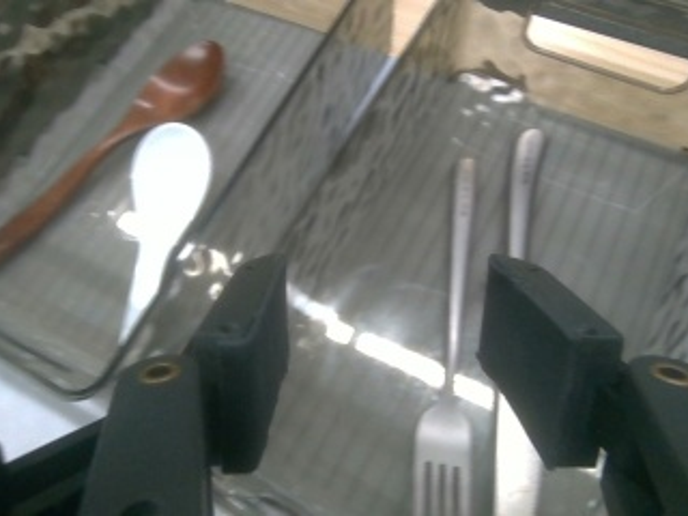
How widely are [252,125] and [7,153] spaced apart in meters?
0.144

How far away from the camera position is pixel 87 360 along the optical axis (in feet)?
0.750

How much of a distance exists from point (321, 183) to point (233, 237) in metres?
0.045

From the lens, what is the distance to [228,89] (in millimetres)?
292

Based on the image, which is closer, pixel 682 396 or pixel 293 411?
pixel 682 396

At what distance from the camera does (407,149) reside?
26.7 centimetres

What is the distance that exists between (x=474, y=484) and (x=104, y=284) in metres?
0.204

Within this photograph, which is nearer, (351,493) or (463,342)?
(351,493)

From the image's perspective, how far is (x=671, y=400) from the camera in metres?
0.061

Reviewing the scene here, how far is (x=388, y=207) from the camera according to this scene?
0.253 meters

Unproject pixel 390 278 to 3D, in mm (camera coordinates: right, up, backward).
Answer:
(23, -10, -237)

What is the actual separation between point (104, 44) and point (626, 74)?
0.305 meters

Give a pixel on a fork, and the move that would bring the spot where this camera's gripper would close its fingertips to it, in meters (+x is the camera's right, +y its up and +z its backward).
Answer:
[448,428], offset (0.038, -0.070, -0.095)

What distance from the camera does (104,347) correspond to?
231mm

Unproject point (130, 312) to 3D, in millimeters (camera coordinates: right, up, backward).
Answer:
(-101, -26, -219)

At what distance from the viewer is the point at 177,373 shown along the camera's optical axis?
6.8 centimetres

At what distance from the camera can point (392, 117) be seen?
0.722 ft

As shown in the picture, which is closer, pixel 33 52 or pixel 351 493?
pixel 351 493
